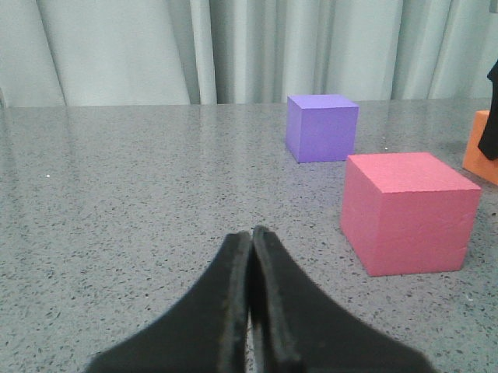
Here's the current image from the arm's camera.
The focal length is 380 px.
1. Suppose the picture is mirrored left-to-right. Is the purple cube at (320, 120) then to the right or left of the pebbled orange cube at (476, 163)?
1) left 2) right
2
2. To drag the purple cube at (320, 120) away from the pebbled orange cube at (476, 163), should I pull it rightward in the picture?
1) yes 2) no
2
